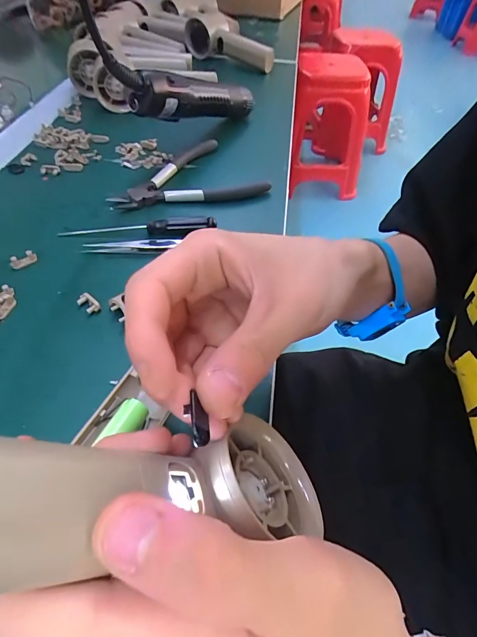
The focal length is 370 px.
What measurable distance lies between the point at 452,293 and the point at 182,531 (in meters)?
0.29

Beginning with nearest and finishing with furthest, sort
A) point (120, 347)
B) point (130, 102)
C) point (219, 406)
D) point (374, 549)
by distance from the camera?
1. point (219, 406)
2. point (120, 347)
3. point (374, 549)
4. point (130, 102)

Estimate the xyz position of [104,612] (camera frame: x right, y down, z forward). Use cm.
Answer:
(-3.2, 7.1, 8.9)

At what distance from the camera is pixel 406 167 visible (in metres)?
2.09

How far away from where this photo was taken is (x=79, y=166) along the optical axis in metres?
0.39

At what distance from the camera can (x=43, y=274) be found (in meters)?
0.29

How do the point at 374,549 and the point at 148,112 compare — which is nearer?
the point at 374,549

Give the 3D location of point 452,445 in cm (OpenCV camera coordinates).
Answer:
(18.1, 10.7, 31.4)

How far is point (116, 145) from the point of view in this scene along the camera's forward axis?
0.42 meters

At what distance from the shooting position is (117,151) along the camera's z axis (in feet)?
1.37

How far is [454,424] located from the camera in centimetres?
31.7

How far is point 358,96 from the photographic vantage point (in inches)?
54.54

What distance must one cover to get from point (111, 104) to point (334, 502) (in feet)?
1.72

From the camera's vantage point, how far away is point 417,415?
1.079 feet

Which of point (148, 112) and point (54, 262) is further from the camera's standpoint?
point (148, 112)

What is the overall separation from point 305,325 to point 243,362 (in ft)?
0.11

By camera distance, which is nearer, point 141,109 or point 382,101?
point 141,109

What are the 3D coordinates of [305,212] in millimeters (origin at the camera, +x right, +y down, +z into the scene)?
(323, -515, 1802)

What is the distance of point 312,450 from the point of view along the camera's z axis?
337mm

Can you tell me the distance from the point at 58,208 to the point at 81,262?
0.09 meters

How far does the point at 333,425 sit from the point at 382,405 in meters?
0.05

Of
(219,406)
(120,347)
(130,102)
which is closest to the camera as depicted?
(219,406)

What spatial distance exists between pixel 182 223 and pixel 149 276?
0.19 m
